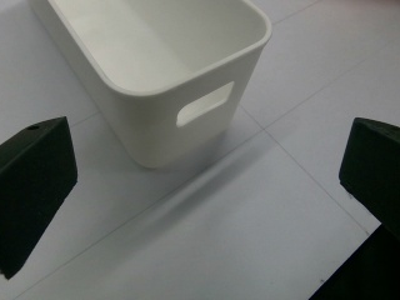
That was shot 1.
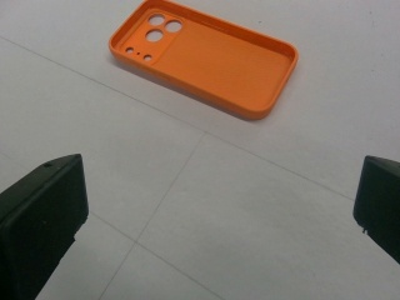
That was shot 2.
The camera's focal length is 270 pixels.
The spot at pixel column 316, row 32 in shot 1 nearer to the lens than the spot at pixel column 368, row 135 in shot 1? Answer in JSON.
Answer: {"value": false}
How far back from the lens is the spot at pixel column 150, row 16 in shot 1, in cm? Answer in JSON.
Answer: {"value_cm": 27}
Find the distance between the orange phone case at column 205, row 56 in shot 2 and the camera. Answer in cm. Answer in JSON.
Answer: {"value_cm": 24}
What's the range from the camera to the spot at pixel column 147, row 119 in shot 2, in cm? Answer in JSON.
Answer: {"value_cm": 22}
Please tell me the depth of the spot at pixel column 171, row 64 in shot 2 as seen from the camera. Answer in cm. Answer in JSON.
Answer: {"value_cm": 24}
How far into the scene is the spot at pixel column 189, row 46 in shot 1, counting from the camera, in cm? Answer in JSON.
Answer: {"value_cm": 23}
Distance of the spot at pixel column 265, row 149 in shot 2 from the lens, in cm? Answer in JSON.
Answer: {"value_cm": 20}
